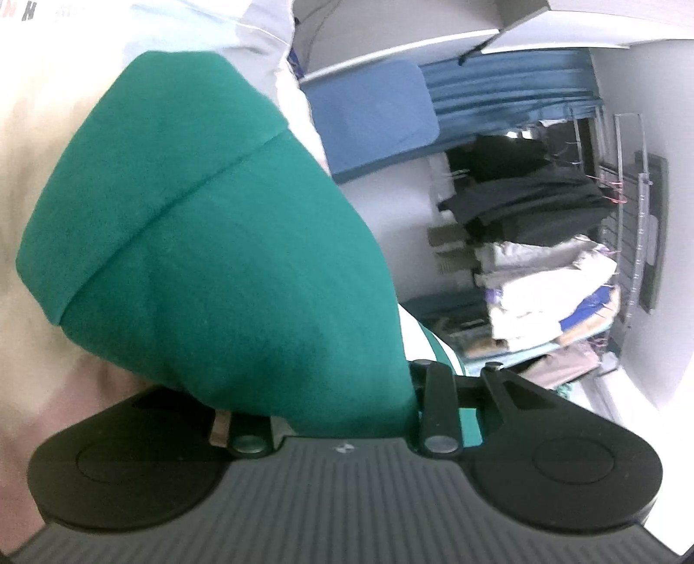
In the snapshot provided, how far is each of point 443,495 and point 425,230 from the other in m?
2.287

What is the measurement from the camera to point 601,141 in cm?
162.0

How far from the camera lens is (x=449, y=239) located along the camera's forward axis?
198.9cm

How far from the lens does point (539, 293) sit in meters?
1.256

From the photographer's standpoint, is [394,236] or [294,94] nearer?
[294,94]

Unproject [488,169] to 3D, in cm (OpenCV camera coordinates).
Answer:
(74.8, -55.0, 158.0)

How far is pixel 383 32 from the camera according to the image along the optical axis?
0.973 m

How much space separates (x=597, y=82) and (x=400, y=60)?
171.7 cm

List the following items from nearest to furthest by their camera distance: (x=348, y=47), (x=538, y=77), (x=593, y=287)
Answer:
(x=348, y=47)
(x=593, y=287)
(x=538, y=77)

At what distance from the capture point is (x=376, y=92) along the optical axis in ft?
3.611

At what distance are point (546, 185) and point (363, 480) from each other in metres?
1.480

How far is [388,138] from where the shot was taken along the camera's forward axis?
1186mm

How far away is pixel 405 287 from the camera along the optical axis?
8.142 feet

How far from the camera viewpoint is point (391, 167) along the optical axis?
2070mm

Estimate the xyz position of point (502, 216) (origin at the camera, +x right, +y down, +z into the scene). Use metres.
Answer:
(0.620, -0.227, 1.203)

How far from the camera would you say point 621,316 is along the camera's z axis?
1712mm

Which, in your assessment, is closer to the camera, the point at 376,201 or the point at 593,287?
the point at 593,287

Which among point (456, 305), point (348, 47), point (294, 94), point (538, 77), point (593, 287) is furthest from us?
point (456, 305)

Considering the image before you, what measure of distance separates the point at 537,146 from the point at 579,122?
2.306 ft

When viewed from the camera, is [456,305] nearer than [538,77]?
No

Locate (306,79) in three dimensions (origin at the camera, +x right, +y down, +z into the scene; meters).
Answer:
(-0.157, -0.722, 1.066)

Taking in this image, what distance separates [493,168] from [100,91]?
174.4 centimetres

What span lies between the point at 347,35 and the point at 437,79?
923 millimetres
